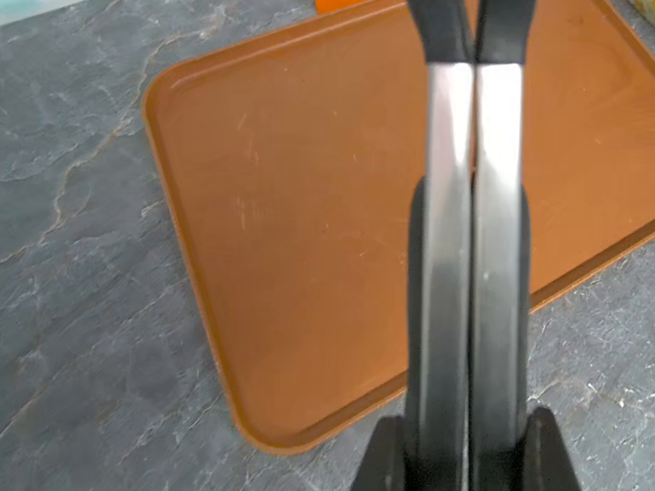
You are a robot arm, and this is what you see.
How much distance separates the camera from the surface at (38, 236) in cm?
36.4 centimeters
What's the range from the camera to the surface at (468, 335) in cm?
7.7 centimeters
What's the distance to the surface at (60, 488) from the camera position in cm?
31.2 centimeters
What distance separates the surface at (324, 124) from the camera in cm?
35.3 centimeters
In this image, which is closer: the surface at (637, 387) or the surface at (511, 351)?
the surface at (511, 351)
